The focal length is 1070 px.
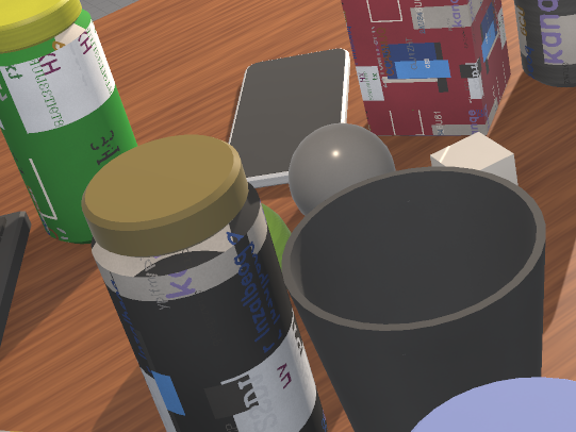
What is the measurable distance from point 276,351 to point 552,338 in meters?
0.14

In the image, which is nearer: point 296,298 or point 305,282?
point 296,298

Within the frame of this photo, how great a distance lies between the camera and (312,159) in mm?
541

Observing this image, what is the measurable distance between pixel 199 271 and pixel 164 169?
4.2 cm

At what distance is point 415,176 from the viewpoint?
0.40 meters

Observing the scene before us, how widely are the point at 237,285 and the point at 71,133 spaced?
0.766 ft

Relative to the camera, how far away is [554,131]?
1.981 feet

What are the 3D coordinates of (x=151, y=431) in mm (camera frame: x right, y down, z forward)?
(-61, 97, 481)

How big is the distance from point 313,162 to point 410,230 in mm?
141

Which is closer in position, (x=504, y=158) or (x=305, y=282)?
(x=305, y=282)

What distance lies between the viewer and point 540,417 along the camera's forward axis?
281mm

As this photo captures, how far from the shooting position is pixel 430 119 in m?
0.62

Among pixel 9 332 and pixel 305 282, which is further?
pixel 9 332

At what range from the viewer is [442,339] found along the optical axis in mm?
329

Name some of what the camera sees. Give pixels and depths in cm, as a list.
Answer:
- ball (334, 163): 53.5 cm
- jar (49, 95): 56.0 cm
- cup (415, 275): 41.6 cm
- phone (286, 110): 68.0 cm

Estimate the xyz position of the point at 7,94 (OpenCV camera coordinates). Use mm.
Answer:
(-147, -64, 561)

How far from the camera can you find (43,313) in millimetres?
575

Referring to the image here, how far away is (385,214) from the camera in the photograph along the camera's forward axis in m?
0.40
